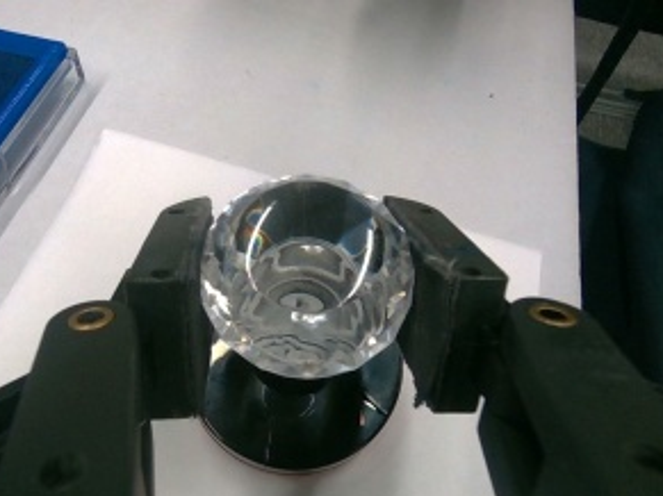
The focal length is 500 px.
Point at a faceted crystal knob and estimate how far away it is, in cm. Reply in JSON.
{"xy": [306, 267], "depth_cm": 9.7}
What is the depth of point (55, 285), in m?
0.14
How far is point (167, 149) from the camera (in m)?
0.17
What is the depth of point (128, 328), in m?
0.07
